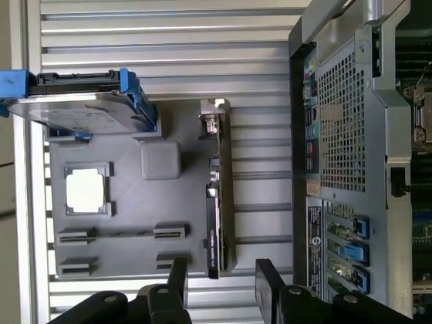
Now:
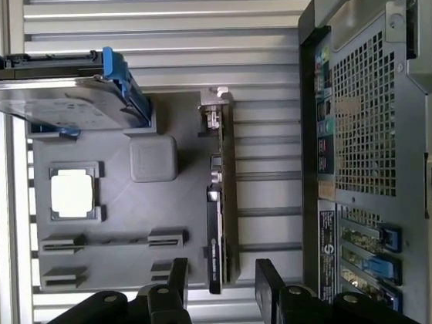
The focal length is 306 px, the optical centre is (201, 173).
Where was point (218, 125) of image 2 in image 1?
[216, 130]
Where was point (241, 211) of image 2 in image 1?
[237, 207]
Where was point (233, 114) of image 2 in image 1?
[230, 119]
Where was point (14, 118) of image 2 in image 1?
[32, 123]
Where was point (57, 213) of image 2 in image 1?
[72, 208]
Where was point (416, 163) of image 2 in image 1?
[379, 163]
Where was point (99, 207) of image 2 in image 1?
[109, 203]
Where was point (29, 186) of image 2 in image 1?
[46, 184]
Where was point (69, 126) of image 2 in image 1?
[84, 130]
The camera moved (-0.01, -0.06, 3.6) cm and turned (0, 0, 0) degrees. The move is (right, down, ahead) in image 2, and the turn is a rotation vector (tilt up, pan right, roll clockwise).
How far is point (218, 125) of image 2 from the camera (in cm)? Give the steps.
Match in image 1: (216, 130)
Lens distortion: small
With the camera's turn undone = (216, 130) rotated by (0, 0, 0) degrees = (216, 130)
Parallax in y = 130 - 125 = 5 px, too small to triangulate
Depth by eye: about 25.2 cm
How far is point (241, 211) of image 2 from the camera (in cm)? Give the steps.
Match in image 1: (237, 207)
Lens distortion: small
With the camera's turn undone = (237, 207) rotated by (0, 0, 0) degrees = (237, 207)
Parallax in x = 237 - 241 = -4 px, too small to triangulate
Depth by eye: about 33.6 cm
